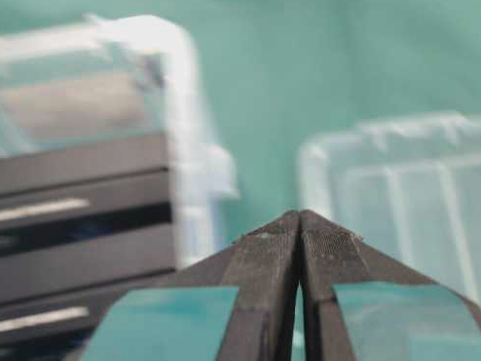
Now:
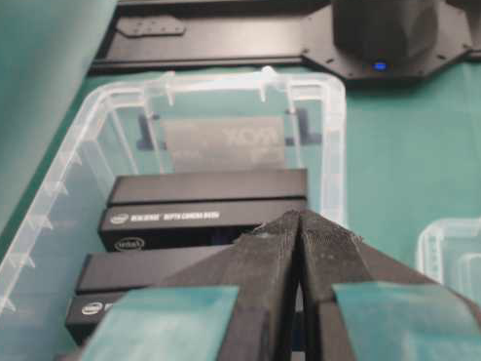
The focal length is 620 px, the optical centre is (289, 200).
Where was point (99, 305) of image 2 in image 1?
out of view
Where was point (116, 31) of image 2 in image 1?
out of view
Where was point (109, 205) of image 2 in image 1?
out of view
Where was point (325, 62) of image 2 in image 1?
out of view
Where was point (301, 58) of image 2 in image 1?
out of view
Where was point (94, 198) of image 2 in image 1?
out of view
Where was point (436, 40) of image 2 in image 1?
out of view
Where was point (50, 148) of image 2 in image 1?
out of view
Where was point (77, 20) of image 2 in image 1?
out of view
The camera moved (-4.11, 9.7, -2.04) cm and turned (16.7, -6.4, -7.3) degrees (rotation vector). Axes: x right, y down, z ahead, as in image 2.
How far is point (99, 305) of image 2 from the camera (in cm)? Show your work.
Same point in image 1: out of view, so can't triangulate
Estimated depth: about 37.0 cm
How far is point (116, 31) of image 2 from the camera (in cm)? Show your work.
Same point in image 1: out of view, so can't triangulate
Estimated depth: about 84.8 cm
